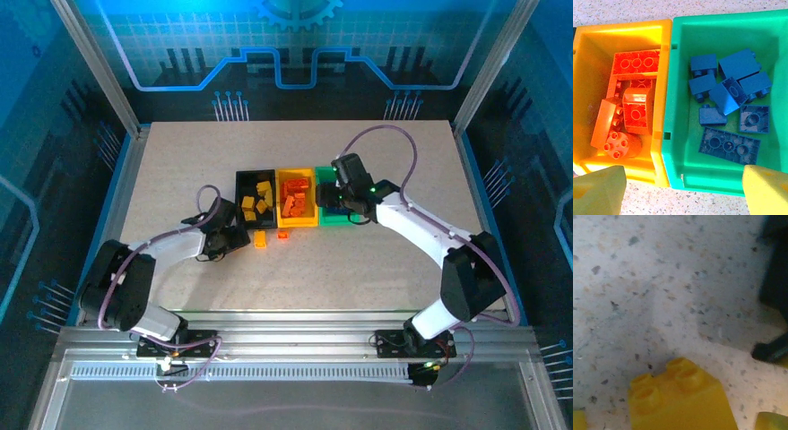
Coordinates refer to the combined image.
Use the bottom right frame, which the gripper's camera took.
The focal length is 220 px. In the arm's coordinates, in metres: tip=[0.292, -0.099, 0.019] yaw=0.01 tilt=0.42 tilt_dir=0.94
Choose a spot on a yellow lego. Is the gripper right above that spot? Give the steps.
Yellow lego: pixel (686, 427)
Going straight down, the gripper lands at: (669, 422)
Error right in the image: about 0.000 m
Error up in the image: about 0.010 m (measured in the arm's xy plane; from this camera angle, the point appears below the landing spot)
Image right, in the arm's axes = (cos(yaw), sin(yaw)) = (cos(0.01), sin(0.01)) = (1.000, 0.010)
Image up, in the arm's axes = (-sin(yaw), cos(yaw)) = (-0.010, 1.000)
Move = error right * image right + error up * image up = 0.000 * (1.000, 0.010) + 0.010 * (-0.010, 1.000) = (0.000, 0.010) m
Target = tip + move = (0.292, -0.099) + (0.000, 0.010) = (0.292, -0.089) m
Length of the move = sqrt(0.000^2 + 0.010^2) = 0.010 m
Lined up (within 0.02 m)? 0.010 < 0.02, so yes
